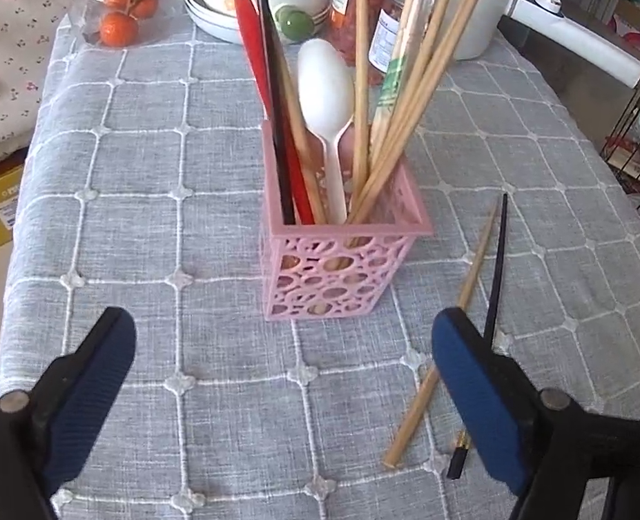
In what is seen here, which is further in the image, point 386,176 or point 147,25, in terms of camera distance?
point 147,25

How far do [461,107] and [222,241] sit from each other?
0.295 meters

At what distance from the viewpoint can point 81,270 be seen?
9.76 inches

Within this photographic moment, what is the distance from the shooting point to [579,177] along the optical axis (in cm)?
39.3

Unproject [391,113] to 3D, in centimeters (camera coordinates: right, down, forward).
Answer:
(3.9, -7.6, 21.1)

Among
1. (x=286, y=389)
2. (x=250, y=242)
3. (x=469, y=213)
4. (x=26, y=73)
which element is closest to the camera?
(x=286, y=389)

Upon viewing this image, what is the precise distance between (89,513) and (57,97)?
35.5 cm

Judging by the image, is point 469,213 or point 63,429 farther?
point 469,213

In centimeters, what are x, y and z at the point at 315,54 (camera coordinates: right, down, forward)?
(-0.1, -10.5, 19.9)

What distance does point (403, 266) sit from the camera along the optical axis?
0.979 ft

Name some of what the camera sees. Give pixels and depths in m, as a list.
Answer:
- pink cut-out utensil holder (342,251): 0.201 m
- loose black chopstick (498,264): 0.312 m
- loose wooden chopstick (415,416): 0.236 m
- grey checked tablecloth (232,458): 0.211 m
- white spoon (326,92): 0.204 m

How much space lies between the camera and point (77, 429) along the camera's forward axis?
73 mm

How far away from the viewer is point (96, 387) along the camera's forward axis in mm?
84

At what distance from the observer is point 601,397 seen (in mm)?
262

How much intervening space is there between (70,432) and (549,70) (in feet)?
3.671

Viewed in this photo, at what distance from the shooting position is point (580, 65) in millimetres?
1159

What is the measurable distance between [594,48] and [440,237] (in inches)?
13.73

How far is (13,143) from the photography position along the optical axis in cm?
46.5
